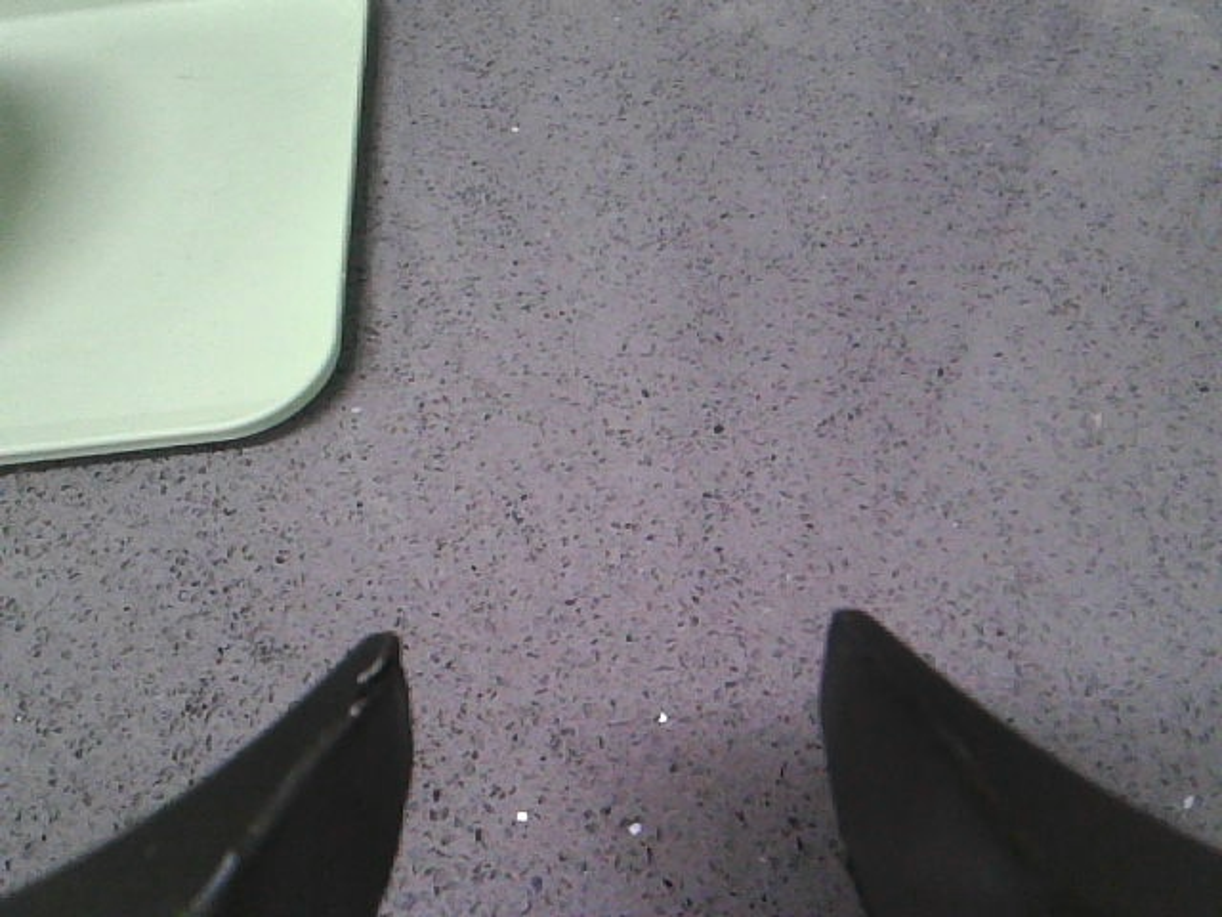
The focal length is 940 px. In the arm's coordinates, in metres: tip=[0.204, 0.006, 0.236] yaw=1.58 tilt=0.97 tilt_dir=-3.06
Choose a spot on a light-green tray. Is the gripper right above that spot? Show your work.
Light-green tray: pixel (180, 132)
Going straight down, the gripper lands at: (691, 888)
Offset right in the picture ≈ -0.190 m
Offset up in the picture ≈ 0.287 m
Picture right, in the arm's axes = (cos(yaw), sin(yaw)) = (cos(1.58), sin(1.58)) = (-0.009, 1.000)
Picture up, in the arm's axes = (-sin(yaw), cos(yaw)) = (-1.000, -0.009)
Move = offset right × picture right + offset up × picture up = -0.190 × (-0.009, 1.000) + 0.287 × (-1.000, -0.009) = (-0.285, -0.193) m
New position = tip + move = (0.204, 0.006) + (-0.285, -0.193) = (-0.081, -0.187) m
Length of the move = √((-0.285)² + (-0.193)²) = 0.344 m
Lined up (within 0.02 m)? 0.344 ≥ 0.02, so no
